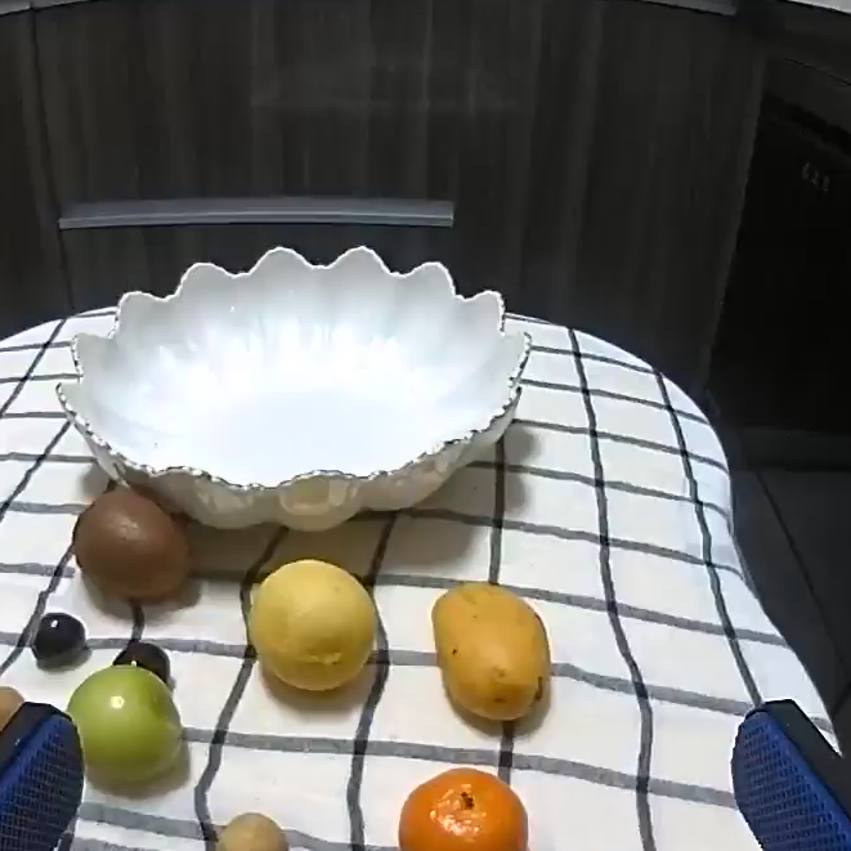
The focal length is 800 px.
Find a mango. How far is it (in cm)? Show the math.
Pixel: (491, 650)
Edge pixels: (438, 663), (549, 645)
Span in pixels = sqrt((549 - 438)**2 + (663 - 645)**2) = 112 px
Actual span ~ 4.8 cm
Distance = focal length * actual span / span in pixels = 800 * 4.8 / 112 = 34.3 cm
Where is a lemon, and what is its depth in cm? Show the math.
Pixel: (313, 626)
Edge pixels: (311, 559), (311, 695)
Span in pixels = 695 - 559 = 136 px
Actual span ~ 5.9 cm
Distance = focal length * actual span / span in pixels = 800 * 5.9 / 136 = 34.7 cm
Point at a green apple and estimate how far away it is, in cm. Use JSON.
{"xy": [125, 728], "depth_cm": 28.1}
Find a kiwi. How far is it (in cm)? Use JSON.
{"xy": [131, 542], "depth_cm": 36.7}
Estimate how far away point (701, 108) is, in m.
0.93
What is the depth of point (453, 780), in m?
0.27
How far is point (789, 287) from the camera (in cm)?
84.8
